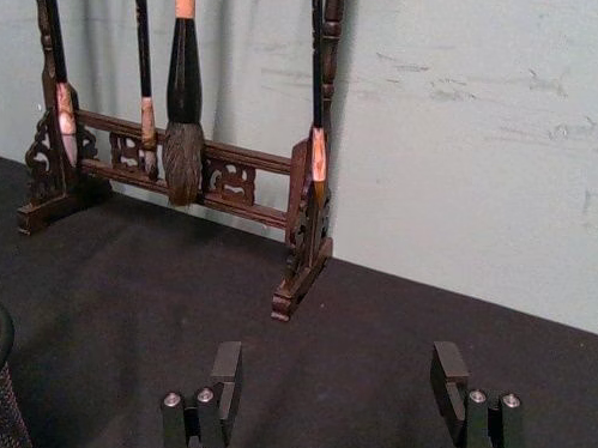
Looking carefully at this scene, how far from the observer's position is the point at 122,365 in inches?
11.99

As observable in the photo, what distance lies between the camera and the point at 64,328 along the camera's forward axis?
12.97 inches

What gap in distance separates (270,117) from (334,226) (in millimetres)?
111

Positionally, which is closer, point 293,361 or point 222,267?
point 293,361

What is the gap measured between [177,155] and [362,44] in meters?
0.16

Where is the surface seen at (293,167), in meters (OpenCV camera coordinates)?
(-0.004, -0.042, 0.344)

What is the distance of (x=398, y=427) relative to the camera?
0.909ft

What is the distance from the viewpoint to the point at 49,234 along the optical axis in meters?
0.43

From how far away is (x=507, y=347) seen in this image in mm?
341

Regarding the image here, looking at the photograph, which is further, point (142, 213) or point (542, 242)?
point (142, 213)

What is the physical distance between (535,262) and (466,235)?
55 millimetres

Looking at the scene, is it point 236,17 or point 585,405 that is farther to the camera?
point 236,17

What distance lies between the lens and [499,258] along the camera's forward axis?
1.209 feet

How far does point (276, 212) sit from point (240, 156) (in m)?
0.05

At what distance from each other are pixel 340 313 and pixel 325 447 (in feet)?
0.38

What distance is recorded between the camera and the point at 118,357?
31.0cm

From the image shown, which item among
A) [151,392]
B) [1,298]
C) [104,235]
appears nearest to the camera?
[151,392]

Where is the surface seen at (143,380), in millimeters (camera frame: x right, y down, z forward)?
(-95, 96, 295)

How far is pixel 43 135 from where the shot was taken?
1.360 feet

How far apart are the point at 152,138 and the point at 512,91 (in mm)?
271

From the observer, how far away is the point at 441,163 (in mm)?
358

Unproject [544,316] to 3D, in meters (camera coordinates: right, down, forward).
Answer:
(0.197, 0.075, 0.372)

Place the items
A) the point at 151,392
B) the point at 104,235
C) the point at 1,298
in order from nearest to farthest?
the point at 151,392
the point at 1,298
the point at 104,235
